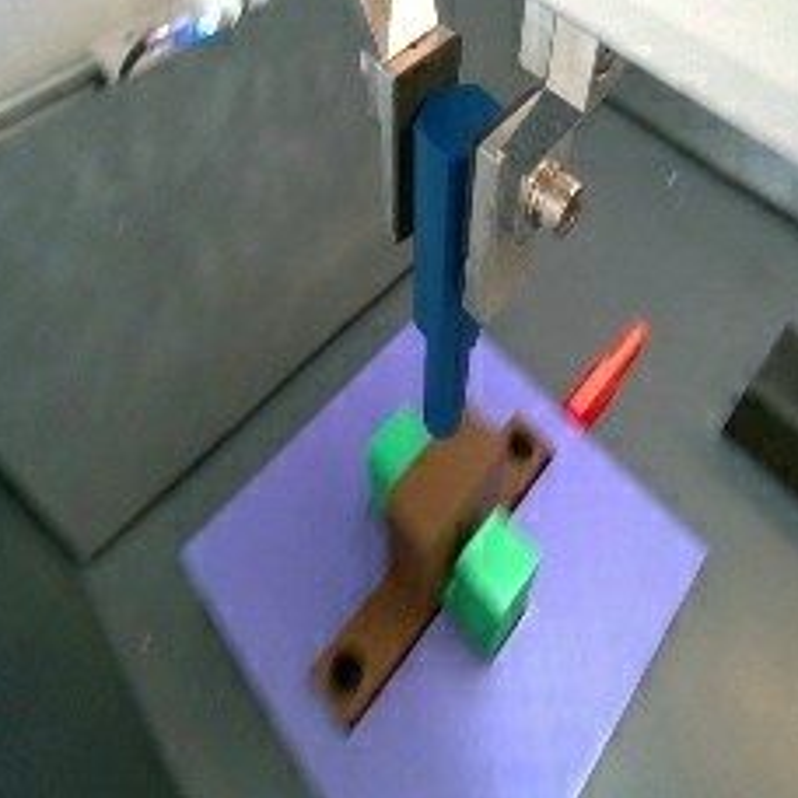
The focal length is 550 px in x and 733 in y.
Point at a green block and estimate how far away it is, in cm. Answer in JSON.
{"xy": [488, 593], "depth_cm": 27.0}
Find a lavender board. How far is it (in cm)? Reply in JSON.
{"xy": [299, 551], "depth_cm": 33.6}
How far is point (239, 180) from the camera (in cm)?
43.2
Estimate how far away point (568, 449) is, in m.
0.369
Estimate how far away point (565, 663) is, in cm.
30.4
